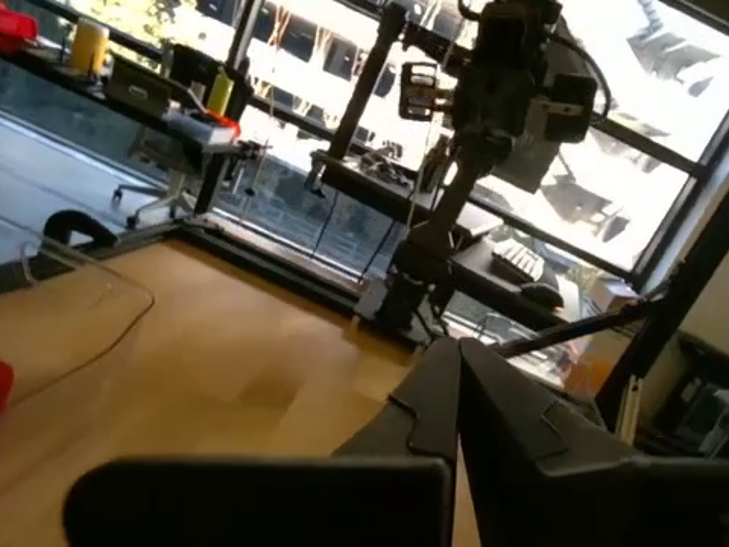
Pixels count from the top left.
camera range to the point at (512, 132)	0.46 meters
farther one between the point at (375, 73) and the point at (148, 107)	the point at (148, 107)
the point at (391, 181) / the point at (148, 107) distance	1.21 meters
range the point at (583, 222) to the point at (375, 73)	2.65 meters
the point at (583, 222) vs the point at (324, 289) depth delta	2.60 meters
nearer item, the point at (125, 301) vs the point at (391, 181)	the point at (125, 301)
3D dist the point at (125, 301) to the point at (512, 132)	0.46 meters
